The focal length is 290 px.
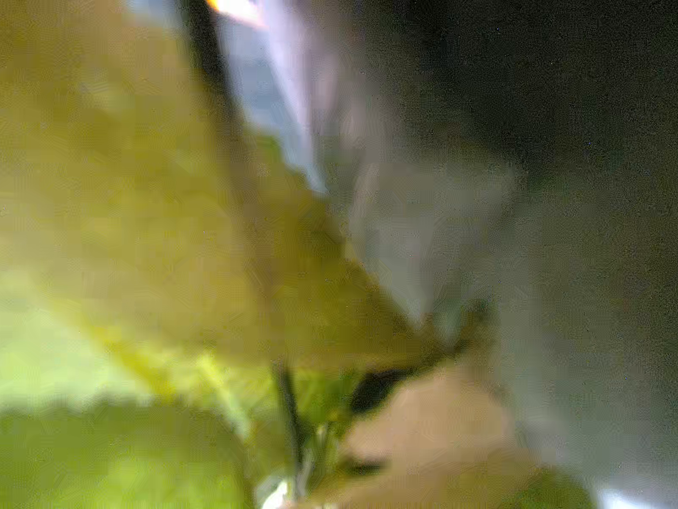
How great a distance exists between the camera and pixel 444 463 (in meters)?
0.07

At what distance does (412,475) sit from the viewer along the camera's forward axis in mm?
86

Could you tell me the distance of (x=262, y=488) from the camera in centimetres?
6.1

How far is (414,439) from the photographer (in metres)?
0.09

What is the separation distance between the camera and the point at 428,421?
0.281 feet
